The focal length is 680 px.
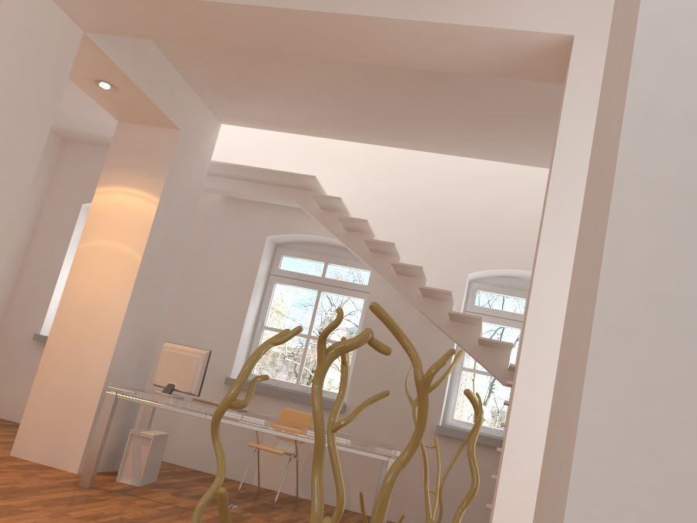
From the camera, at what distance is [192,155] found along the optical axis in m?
6.37

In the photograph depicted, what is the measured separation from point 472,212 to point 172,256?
3.18 m

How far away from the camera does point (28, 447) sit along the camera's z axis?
5.59 m

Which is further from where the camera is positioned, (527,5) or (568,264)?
(527,5)

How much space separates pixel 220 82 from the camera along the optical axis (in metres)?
5.86

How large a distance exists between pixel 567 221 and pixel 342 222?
3612 mm

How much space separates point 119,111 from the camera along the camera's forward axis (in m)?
5.96

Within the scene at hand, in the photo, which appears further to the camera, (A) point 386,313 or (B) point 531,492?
(B) point 531,492

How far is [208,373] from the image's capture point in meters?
7.48

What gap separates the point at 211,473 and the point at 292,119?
148 inches

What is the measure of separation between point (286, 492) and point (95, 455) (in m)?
2.49

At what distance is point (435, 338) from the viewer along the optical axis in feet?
23.3

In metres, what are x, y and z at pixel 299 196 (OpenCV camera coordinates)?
(-0.50, -0.67, 7.06)

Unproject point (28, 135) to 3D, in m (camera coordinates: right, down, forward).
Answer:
(-2.00, -0.79, 4.30)

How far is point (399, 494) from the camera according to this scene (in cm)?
678

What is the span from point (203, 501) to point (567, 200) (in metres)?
2.76

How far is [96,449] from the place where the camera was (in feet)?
16.6

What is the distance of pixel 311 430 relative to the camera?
505cm

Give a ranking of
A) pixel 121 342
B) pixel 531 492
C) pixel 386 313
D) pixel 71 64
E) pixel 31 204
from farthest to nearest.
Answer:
pixel 31 204 > pixel 121 342 > pixel 71 64 > pixel 531 492 > pixel 386 313

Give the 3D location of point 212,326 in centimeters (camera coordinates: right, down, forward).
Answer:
(-151, 72, 761)

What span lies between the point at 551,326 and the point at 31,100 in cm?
338

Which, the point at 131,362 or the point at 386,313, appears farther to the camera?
the point at 131,362

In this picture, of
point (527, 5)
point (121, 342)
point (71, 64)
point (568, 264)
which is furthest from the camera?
point (121, 342)
